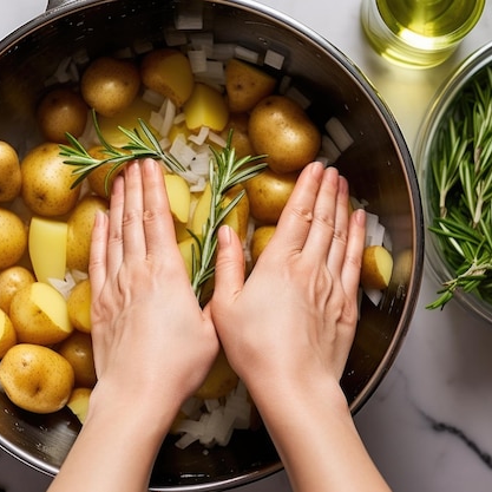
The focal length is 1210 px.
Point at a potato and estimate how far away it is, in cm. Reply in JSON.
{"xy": [283, 133], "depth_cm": 79.0}
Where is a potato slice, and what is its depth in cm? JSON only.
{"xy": [48, 248], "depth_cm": 81.6}
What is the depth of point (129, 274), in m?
0.784
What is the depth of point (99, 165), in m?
0.787
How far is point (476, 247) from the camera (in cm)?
77.6
